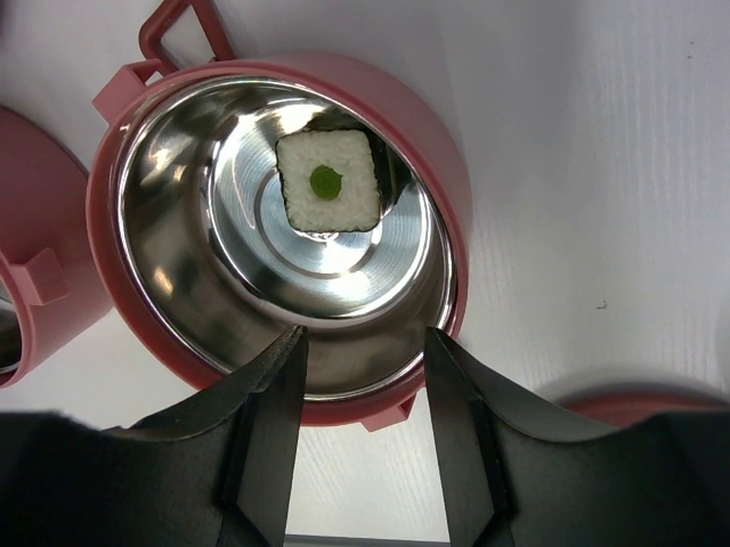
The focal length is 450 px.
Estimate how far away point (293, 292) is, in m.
0.23
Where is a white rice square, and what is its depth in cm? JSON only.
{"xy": [343, 150], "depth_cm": 17.1}
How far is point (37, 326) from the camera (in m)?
0.21
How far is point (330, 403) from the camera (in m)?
0.19
